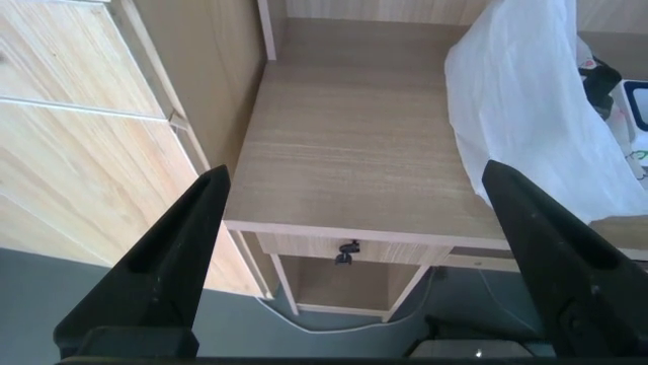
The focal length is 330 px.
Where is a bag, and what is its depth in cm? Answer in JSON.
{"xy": [527, 112], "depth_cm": 36.8}
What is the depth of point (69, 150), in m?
0.442
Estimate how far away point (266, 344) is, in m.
0.978
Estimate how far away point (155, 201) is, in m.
0.526
